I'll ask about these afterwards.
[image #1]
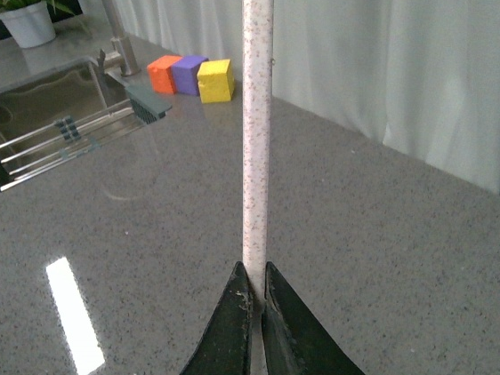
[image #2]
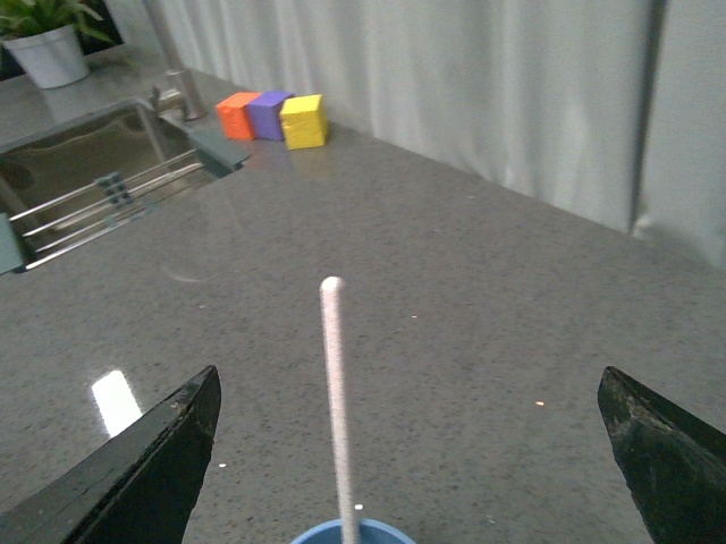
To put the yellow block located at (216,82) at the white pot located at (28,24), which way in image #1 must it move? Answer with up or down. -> up
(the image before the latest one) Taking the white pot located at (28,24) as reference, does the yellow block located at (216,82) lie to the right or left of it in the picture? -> right
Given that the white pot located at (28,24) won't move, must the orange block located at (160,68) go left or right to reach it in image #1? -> left
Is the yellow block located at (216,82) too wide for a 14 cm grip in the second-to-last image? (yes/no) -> no
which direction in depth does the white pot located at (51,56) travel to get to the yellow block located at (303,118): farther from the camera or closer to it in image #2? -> closer
